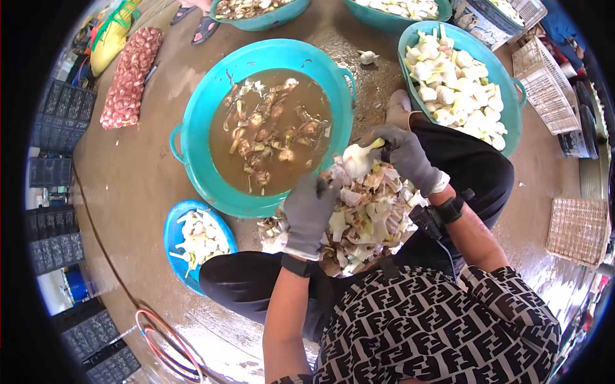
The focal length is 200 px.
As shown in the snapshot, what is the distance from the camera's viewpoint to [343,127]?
0.485m

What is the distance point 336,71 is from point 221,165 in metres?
0.474

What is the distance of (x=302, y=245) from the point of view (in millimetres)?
296

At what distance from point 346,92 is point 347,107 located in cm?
4.2

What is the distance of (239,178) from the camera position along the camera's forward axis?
58.7 centimetres

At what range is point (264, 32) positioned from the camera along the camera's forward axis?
0.699 m

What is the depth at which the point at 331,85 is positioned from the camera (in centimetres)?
50.7

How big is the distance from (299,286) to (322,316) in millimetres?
125

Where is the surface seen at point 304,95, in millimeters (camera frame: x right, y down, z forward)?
(-67, -311, 572)

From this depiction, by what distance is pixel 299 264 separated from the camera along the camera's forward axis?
28.0cm

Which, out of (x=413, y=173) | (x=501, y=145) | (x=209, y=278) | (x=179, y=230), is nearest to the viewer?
(x=413, y=173)

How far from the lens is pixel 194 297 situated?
747 mm

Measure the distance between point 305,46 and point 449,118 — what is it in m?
0.475

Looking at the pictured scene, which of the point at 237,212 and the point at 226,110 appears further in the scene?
the point at 226,110

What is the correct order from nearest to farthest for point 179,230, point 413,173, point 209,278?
point 413,173 < point 209,278 < point 179,230

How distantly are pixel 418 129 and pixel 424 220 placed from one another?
0.281 m

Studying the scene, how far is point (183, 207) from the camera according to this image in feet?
1.920

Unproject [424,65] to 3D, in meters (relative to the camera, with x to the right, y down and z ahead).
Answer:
(0.273, -0.351, 0.407)

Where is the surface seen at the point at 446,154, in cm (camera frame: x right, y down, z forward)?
(25.7, -8.3, 35.6)

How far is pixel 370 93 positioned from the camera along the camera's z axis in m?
0.637

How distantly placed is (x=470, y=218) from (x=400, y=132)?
178mm

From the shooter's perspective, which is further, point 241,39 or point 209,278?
point 241,39

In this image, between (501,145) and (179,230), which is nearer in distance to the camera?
(501,145)
